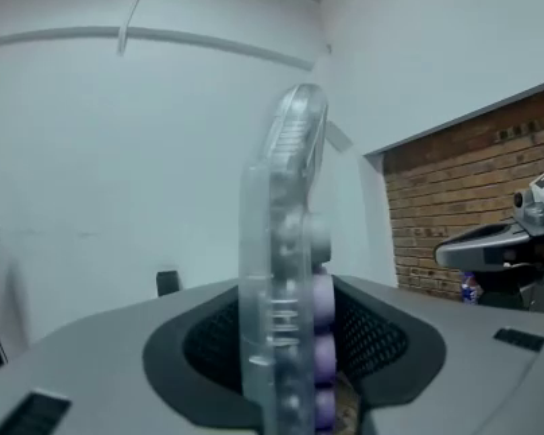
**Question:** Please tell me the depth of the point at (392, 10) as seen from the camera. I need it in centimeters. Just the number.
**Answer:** 74.7

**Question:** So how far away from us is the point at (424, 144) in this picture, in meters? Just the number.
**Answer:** 0.947

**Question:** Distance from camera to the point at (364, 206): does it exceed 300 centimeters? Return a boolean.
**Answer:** False

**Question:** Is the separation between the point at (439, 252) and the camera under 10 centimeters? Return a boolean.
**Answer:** False

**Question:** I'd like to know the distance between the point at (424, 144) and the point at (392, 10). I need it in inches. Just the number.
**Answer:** 36.9

